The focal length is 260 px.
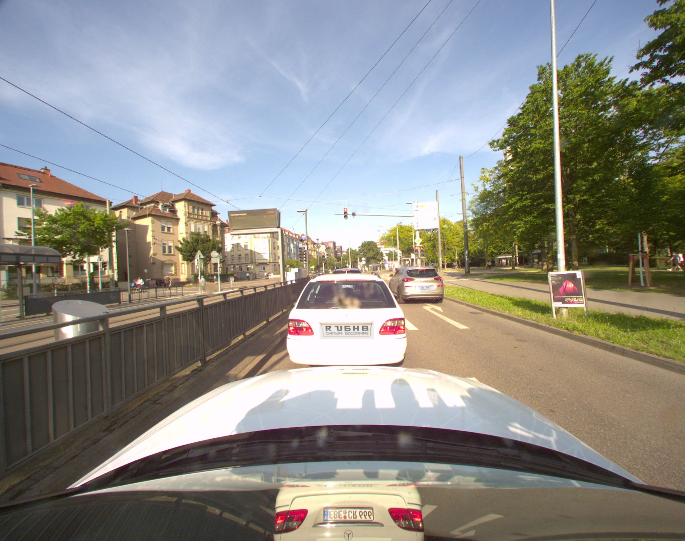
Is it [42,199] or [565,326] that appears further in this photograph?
[42,199]

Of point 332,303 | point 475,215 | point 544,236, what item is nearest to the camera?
point 332,303

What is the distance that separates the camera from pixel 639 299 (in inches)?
313

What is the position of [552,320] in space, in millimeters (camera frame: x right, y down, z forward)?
(5124, 1278, 6388)

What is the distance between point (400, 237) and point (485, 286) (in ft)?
176

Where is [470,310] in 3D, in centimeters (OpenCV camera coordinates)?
(439, 146, 916)

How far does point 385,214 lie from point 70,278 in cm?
4156

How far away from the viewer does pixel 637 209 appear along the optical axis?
35.4 ft

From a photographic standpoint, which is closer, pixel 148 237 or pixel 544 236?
pixel 544 236

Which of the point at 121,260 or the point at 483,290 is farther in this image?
the point at 121,260

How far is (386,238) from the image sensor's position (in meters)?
69.9

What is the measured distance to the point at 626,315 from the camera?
6.14 meters

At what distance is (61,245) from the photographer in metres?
27.3

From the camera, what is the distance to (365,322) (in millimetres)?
3421

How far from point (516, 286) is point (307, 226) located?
39.1 feet

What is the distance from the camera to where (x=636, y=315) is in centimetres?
572

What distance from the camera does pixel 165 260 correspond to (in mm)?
45678

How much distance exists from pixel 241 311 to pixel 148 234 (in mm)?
50872

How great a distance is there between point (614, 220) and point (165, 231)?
5695cm

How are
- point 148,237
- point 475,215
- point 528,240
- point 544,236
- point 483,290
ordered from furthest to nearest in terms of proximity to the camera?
point 148,237, point 475,215, point 528,240, point 544,236, point 483,290

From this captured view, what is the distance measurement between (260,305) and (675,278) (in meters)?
21.5

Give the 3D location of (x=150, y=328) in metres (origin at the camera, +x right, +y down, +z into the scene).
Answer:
(-2.11, 0.63, 2.75)

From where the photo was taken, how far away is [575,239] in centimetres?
1388
